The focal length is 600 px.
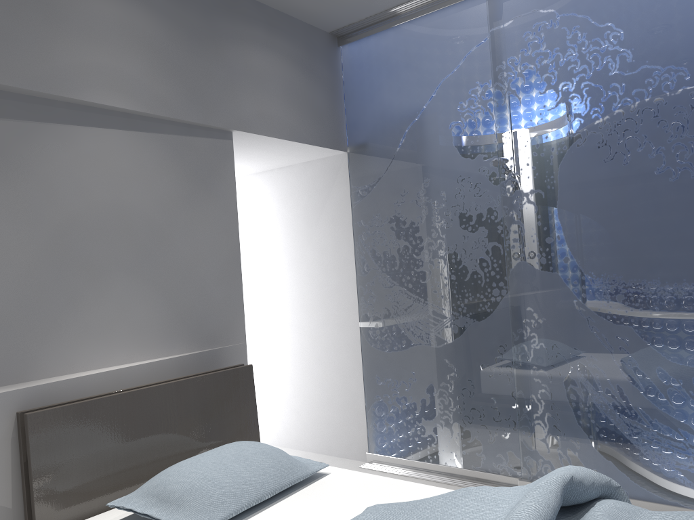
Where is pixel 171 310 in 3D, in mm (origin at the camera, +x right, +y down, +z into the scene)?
(-808, 233, 2771)

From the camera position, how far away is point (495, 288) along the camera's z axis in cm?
325

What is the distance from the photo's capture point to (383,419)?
373 centimetres

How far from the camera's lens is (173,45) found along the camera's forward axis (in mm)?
2824

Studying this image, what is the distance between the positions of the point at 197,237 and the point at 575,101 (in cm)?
196

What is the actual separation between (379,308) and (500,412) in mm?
945

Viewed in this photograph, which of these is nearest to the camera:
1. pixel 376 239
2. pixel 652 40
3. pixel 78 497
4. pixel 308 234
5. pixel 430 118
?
pixel 78 497

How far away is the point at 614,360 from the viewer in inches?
112

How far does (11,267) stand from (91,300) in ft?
1.11

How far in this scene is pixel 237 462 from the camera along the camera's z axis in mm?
2193

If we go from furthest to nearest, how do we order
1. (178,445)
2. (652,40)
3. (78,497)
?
(652,40)
(178,445)
(78,497)

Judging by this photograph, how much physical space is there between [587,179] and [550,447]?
1.36 meters

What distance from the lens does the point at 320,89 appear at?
3699 millimetres

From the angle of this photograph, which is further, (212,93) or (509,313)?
(509,313)

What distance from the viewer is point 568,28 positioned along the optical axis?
294 centimetres

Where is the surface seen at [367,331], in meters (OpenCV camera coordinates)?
(0.13, 0.45, 3.79)

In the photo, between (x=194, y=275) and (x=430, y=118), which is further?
(x=430, y=118)

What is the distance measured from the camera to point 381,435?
3748 mm

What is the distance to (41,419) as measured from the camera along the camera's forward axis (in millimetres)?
2078

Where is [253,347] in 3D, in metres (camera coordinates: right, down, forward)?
(-0.70, 0.66, 4.49)

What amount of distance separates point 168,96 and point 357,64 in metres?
1.42

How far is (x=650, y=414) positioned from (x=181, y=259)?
7.51 feet

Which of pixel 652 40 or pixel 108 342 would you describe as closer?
pixel 108 342
